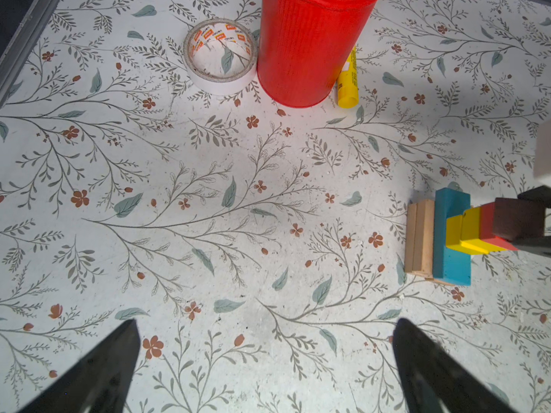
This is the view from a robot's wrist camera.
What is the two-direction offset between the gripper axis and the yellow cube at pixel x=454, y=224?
188 millimetres right / 56 millimetres down
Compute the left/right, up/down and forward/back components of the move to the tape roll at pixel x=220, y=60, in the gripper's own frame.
55 millimetres left / 77 millimetres up / 317 millimetres forward
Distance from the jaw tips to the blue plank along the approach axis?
131 millimetres
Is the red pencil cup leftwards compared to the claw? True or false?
false
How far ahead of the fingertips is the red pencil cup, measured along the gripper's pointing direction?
186 millimetres
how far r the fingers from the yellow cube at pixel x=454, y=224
245 millimetres
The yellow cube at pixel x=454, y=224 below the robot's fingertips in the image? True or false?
false
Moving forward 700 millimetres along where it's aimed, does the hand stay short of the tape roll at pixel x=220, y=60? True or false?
false
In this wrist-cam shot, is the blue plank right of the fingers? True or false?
true
